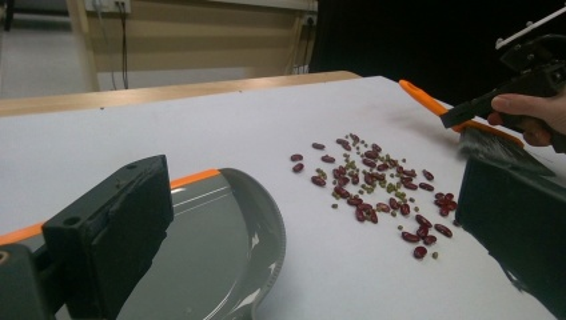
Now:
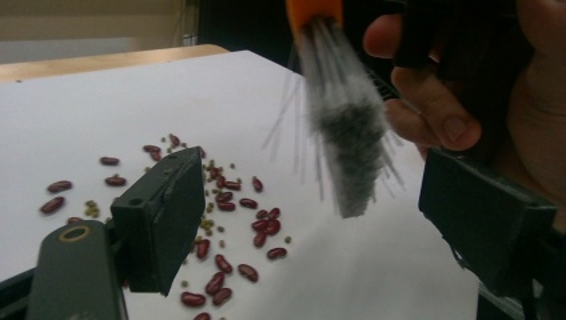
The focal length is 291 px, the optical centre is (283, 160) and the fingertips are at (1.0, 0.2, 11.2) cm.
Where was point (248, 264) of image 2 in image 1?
[443, 224]
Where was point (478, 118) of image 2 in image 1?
out of view
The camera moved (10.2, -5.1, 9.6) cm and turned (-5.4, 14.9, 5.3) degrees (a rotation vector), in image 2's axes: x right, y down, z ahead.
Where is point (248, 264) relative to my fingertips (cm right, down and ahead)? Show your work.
In image 1: (443, 224)
Lens distortion: small
Without the rotation = (443, 224) rotated by (5.4, -14.9, -5.3) degrees = (357, 181)
Disparity in x = 357 - 248 = 109 px
Pixels from centre = 357 - 283 = 74 px
Depth = (focal length · move right - pixels from centre · move ahead) / disparity = (291 · 10.2 - 74 · 9.6) / 109 = (2968.2 - 710.4) / 109 = 2257.8 / 109 = 20.7 cm
Right of the camera = (x - centre x) · depth / focal length = (248 - 283) · 20.7 / 291 = -2.5 cm
Down from the camera = (y - centre y) · depth / focal length = (264 - 160) · 20.7 / 291 = 7.4 cm
Offset = (right, down, depth) - fingertips = (-2.5, 7.4, 20.7) - (1.0, 0.2, 11.2) = (-3.5, 7.2, 9.5) cm
Would closing now pinch that exact spot? no
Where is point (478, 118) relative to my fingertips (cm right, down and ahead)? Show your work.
In image 1: out of view, so can't triangulate
Depth ≈ 13.6 cm
Right of the camera = (x - centre x) · depth / focal length = (478 - 283) · 13.6 / 291 = 9.1 cm
Down from the camera = (y - centre y) · depth / focal length = (118 - 160) · 13.6 / 291 = -2.0 cm
Offset = (right, down, depth) - fingertips = (9.1, -2.0, 13.6) - (1.0, 0.2, 11.2) = (8.1, -2.2, 2.4) cm
Would closing now pinch that exact spot? no
